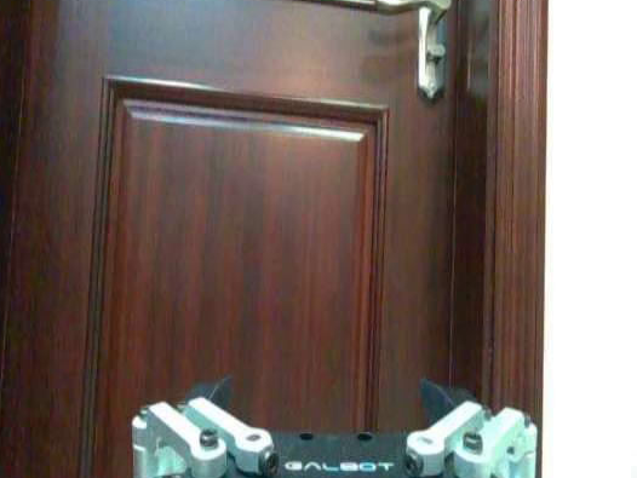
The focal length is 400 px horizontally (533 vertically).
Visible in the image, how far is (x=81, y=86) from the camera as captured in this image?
591mm

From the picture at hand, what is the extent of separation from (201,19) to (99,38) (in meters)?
0.154

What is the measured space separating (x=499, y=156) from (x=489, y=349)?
0.647 feet

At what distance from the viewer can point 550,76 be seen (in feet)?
1.871

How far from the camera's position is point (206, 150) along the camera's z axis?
61.1 cm

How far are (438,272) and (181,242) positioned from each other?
40.8cm

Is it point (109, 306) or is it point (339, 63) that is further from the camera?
point (339, 63)

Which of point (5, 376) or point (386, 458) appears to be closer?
point (386, 458)

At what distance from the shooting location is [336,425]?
24.00 inches

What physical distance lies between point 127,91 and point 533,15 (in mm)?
591

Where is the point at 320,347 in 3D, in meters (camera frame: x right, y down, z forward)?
(0.005, 0.127, 0.614)

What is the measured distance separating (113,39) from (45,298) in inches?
12.15

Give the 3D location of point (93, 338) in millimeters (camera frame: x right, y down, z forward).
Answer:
(-331, 110, 572)

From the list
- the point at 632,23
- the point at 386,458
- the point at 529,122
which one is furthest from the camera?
the point at 632,23

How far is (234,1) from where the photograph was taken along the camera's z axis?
63.0 centimetres

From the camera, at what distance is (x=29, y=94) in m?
0.578

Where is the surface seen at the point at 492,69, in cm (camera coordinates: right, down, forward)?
(24.8, -18.1, 57.0)

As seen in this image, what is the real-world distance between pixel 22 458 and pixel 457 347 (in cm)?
65.0

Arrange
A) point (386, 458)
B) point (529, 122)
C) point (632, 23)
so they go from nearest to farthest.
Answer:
point (386, 458) < point (529, 122) < point (632, 23)

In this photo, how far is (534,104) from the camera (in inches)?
21.44

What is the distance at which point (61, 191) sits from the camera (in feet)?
1.894

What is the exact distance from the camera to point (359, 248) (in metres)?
0.630
